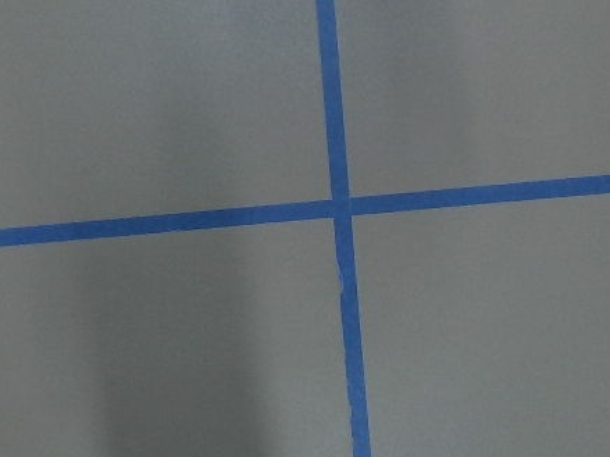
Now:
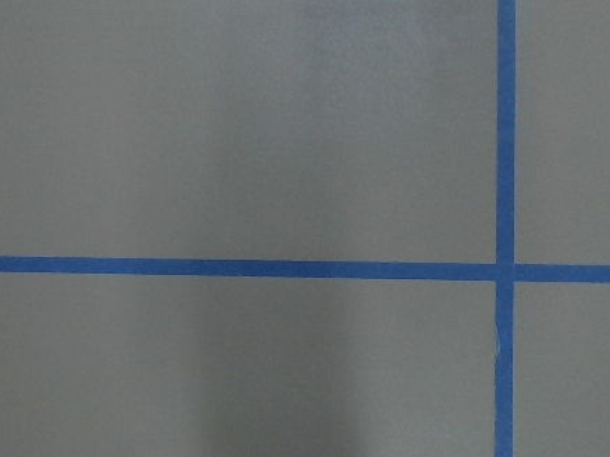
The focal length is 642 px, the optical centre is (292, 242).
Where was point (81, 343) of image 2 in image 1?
out of view
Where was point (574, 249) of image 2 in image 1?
[408, 176]
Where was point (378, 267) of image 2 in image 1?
[213, 216]
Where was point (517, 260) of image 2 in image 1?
[352, 193]
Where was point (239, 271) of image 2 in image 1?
[69, 235]
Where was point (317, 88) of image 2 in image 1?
[131, 32]
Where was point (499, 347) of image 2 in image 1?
[343, 285]
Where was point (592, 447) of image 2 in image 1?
[443, 376]
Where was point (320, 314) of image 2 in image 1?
[158, 272]
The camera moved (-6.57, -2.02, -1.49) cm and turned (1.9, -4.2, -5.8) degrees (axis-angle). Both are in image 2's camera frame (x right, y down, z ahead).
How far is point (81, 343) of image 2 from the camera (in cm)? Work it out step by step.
Same point in image 1: out of view, so can't triangulate
Estimated depth ≈ 39.1 cm
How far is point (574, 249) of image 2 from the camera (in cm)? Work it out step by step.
Same point in image 1: (408, 176)
Lens distortion: small
Corrected for the turn = (408, 176) rotated by (-1.9, 4.2, 5.8) degrees = (462, 211)
Disparity in x = 462 - 574 = -112 px
Pixels from centre = 462 - 292 = 170 px
Depth = (focal length × move right - pixels from centre × move ahead) / disparity = (642 × (-6.57) - 170 × (-1.49)) / (-112) = (-4217.94 - (-253.3)) / (-112) = -3964.64 / (-112) = 35.4 cm
